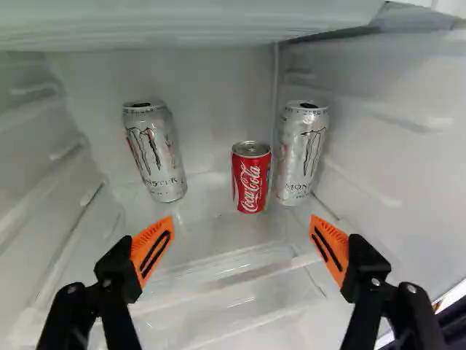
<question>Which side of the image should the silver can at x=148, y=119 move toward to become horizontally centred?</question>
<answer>Right</answer>
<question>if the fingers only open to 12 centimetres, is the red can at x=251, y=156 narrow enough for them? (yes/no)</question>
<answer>Yes</answer>
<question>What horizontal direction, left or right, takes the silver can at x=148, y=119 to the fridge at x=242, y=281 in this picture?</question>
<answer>Right</answer>
